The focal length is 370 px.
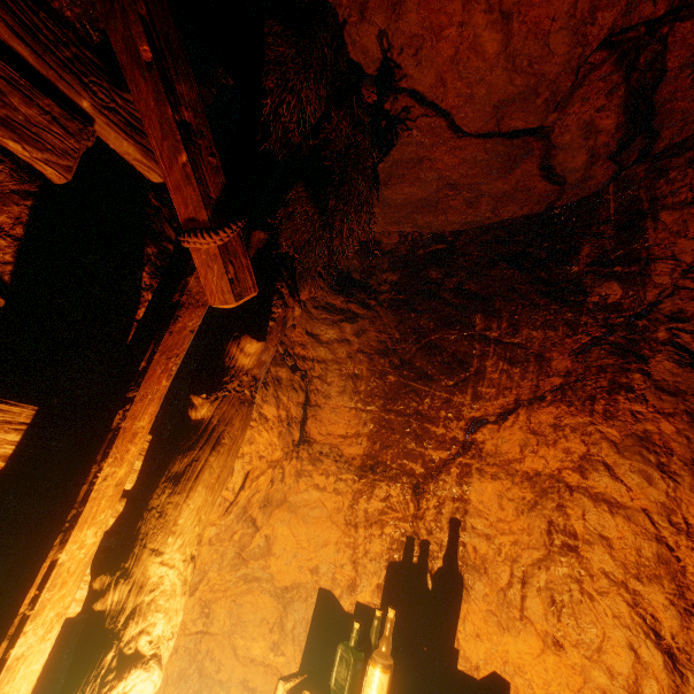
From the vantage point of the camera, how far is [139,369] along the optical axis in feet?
4.71

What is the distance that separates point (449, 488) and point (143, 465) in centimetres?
205

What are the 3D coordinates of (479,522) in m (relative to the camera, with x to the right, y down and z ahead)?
(0.92, 1.21, 2.57)

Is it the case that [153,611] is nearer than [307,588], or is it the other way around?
[153,611]

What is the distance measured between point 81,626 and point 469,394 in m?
2.86

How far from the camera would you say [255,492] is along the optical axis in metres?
2.72

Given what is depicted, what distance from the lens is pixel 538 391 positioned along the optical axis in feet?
8.62

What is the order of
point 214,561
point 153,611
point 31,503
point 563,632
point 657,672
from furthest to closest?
point 214,561 → point 563,632 → point 657,672 → point 153,611 → point 31,503

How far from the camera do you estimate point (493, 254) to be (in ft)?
10.7

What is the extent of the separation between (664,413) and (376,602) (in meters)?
2.25

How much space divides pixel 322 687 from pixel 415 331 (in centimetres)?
255

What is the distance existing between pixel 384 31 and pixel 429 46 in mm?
271

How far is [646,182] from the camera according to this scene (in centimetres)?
242

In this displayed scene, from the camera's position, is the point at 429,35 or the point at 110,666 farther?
the point at 429,35

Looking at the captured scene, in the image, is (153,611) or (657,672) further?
(657,672)

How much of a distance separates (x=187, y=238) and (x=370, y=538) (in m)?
2.46

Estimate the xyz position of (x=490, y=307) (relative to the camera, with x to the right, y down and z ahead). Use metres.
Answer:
(1.22, -0.34, 3.14)

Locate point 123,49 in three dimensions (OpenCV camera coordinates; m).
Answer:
(-0.77, -1.03, 1.25)

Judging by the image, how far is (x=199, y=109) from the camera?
1.39m

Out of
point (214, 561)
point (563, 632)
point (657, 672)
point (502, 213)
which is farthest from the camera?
point (502, 213)

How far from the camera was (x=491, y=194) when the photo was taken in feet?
10.1

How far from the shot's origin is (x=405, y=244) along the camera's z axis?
375 cm

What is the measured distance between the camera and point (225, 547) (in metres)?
2.76
